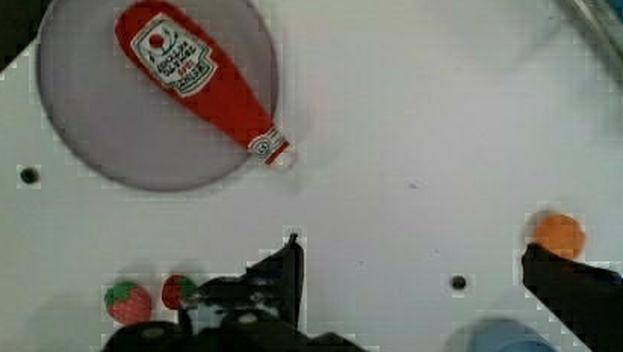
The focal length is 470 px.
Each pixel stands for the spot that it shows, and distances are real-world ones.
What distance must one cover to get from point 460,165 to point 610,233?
169mm

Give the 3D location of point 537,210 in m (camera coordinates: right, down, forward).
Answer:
(0.239, 0.037, 0.492)

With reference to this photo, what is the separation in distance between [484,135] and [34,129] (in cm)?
48.3

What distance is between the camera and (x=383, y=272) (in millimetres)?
491

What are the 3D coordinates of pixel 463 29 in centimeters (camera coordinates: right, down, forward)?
(16.0, -15.5, 49.0)

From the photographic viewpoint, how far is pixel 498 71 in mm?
503

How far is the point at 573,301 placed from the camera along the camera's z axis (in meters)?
0.137

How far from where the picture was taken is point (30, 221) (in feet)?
1.655

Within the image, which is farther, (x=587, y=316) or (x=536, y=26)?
(x=536, y=26)

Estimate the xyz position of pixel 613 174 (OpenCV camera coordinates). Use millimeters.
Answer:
(321, -2, 491)

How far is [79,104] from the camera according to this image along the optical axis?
48.3 centimetres

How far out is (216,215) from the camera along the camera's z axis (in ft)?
1.645

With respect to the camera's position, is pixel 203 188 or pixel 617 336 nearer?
pixel 617 336

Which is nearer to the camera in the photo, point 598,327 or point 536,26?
point 598,327

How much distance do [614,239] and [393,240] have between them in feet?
0.754

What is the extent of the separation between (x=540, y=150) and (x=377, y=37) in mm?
214

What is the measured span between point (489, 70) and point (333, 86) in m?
0.170

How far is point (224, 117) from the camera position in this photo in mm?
456

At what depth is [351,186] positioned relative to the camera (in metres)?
0.502

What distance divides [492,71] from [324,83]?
0.599 feet

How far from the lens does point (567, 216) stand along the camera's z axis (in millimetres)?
486
